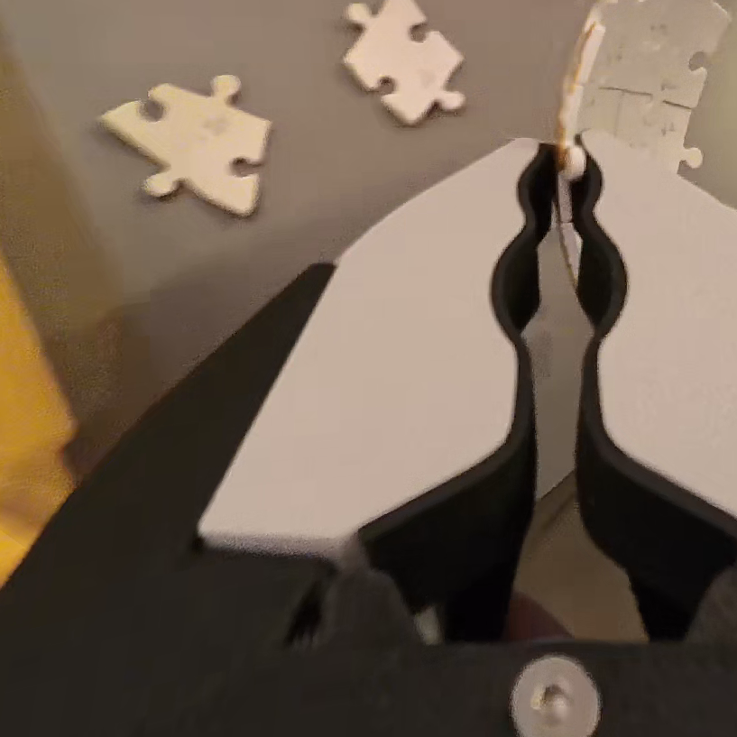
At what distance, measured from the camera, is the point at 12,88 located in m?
0.192

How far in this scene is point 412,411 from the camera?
79mm

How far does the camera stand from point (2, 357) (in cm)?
16.2

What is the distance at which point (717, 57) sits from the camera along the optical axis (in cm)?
20.7

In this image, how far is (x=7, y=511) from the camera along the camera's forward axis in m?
0.108

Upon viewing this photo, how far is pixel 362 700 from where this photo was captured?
0.188 feet
